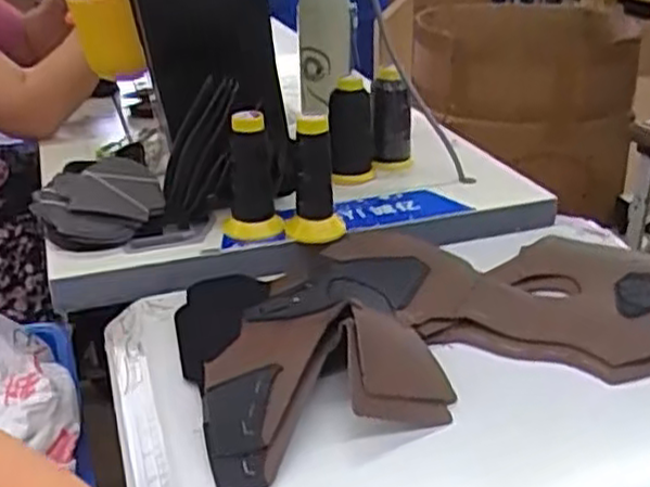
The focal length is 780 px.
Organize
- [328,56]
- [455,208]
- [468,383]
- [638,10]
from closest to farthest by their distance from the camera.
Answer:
[468,383]
[455,208]
[328,56]
[638,10]

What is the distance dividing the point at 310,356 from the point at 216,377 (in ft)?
0.231

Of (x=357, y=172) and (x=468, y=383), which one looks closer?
(x=468, y=383)

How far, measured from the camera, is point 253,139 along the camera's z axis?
72.4 cm

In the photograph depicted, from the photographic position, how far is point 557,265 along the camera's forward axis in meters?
0.711

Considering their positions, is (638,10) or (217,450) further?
(638,10)

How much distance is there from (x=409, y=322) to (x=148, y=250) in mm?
269

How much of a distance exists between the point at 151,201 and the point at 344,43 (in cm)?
35.0

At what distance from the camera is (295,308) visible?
62.6 centimetres

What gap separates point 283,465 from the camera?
0.506 metres

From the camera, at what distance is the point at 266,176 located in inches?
30.55

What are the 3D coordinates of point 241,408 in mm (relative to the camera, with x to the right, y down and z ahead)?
(-57, 113, 535)

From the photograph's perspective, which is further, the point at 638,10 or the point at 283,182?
the point at 638,10

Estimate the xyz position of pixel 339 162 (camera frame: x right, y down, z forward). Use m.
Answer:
(0.016, -0.093, 0.893)

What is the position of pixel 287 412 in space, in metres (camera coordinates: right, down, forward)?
(-0.026, 0.117, 0.535)

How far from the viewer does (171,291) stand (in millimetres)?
696

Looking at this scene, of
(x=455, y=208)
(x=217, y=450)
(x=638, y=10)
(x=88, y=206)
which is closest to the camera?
(x=217, y=450)

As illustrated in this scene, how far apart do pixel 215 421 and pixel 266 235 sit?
0.253 metres

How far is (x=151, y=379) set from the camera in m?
0.605

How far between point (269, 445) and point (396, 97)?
49.3 centimetres

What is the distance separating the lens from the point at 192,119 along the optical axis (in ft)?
2.522

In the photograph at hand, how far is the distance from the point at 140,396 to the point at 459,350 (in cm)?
25.1

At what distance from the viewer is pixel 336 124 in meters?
0.868
